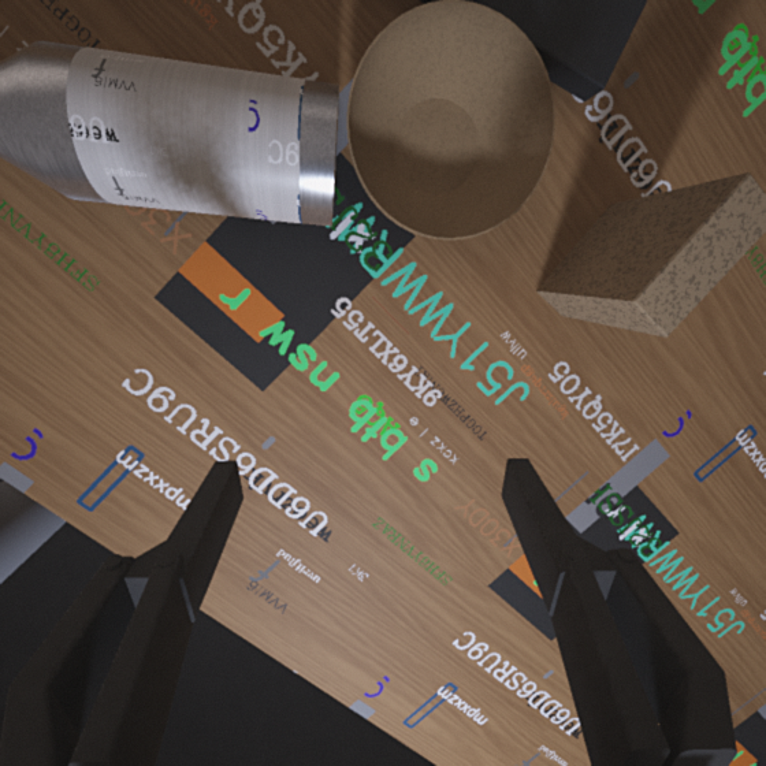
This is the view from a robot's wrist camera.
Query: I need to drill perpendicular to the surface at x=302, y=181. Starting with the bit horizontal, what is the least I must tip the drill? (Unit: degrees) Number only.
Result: 59
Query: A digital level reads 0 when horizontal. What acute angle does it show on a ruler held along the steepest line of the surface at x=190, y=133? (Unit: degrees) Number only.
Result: 7
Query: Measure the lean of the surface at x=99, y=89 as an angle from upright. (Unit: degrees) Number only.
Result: 75
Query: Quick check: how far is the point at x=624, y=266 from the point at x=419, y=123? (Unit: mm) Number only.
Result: 135
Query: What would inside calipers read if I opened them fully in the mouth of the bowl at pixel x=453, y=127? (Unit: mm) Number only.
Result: 102
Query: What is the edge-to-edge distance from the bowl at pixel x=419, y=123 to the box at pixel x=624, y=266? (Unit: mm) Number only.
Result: 51
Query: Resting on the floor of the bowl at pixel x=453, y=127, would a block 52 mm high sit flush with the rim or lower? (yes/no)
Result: No
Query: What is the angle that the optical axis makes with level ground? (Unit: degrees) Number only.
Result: 74
